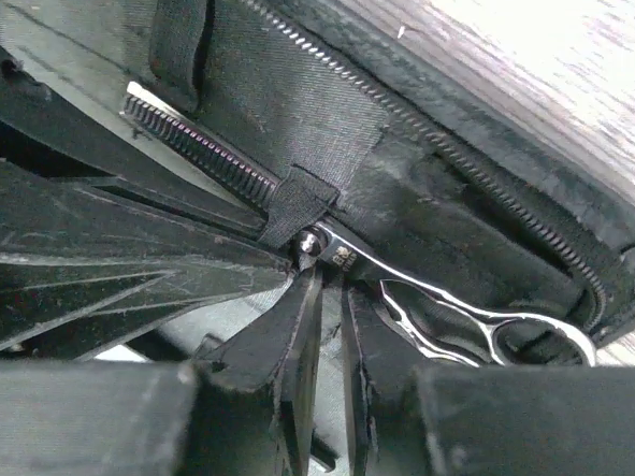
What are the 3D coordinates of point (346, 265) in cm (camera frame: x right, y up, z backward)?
(0.9, -0.9, -14.7)

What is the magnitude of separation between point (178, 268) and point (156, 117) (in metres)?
0.07

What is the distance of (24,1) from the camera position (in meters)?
0.18

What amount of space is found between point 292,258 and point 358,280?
2.2 centimetres

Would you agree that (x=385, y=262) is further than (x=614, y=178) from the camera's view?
Yes

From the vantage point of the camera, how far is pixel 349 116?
0.13 metres

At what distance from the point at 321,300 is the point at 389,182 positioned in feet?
0.14

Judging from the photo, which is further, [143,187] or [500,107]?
[500,107]

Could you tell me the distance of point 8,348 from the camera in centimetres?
11.2

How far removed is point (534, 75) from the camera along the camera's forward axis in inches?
4.82

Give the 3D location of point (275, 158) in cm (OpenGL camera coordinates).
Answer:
(-1.3, 2.5, -14.6)

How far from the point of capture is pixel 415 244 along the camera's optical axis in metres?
0.14

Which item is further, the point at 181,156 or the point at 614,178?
the point at 181,156

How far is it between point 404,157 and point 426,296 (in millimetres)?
43

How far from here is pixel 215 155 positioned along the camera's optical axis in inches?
6.03

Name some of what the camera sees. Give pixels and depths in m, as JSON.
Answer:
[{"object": "fabric strap", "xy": [294, 205], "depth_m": 0.143}]

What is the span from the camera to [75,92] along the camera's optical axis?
177mm

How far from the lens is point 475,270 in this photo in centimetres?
13.1
